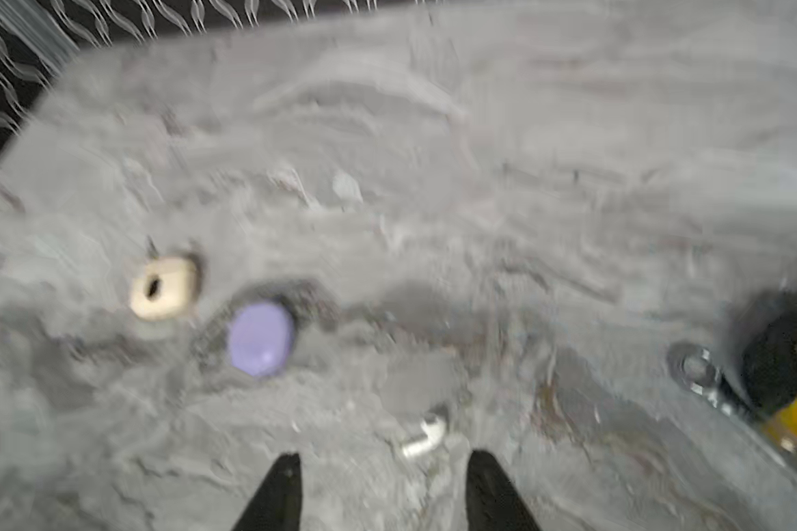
Operator: fingertips to the white earbud at (x=426, y=434), forward component along the gripper's axis only in inches? Answer in a sentence.
Robot: The forward distance from the fingertips along the tool axis to the white earbud at (x=426, y=434) is 5.3 inches.
Operator: Tell me whether the white earbud at (x=426, y=434) sits left of the fingers. (yes/no)
Robot: No.
